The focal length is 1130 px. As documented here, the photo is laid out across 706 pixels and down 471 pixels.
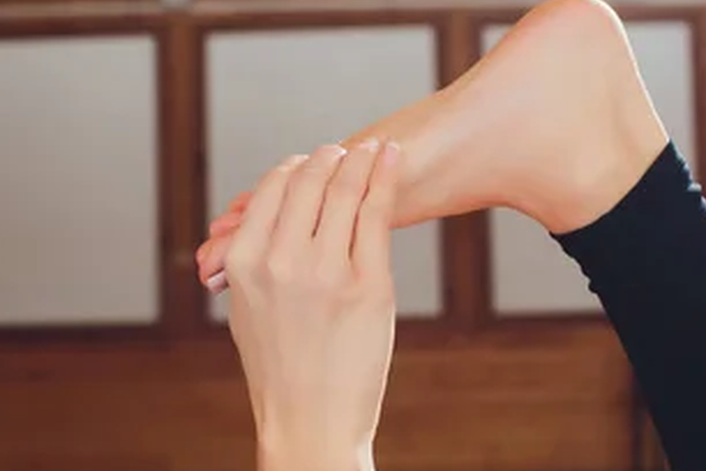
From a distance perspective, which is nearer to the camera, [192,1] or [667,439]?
[667,439]

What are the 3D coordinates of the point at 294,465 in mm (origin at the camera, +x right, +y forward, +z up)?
(-35, 694, -139)

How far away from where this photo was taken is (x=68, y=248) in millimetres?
4388

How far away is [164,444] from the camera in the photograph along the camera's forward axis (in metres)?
4.37

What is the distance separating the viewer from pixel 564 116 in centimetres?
78

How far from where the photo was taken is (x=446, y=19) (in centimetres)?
427

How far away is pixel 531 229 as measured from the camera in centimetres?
428

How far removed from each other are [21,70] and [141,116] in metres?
0.50

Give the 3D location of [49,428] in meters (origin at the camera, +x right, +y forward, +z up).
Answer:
(-1.16, 4.41, -0.74)

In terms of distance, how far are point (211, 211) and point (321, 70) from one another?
0.68 m

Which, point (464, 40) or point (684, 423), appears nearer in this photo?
point (684, 423)

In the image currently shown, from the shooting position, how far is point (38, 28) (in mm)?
4381

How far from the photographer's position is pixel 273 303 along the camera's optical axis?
0.71 metres

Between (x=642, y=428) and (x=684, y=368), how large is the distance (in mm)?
3654

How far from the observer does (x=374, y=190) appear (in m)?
0.75

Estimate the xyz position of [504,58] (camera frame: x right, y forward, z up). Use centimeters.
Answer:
(11, 80, 13)

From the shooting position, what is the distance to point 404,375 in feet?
14.2

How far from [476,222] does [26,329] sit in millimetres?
1770

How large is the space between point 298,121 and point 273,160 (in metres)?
0.18

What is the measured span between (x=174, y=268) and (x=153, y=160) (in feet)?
1.39
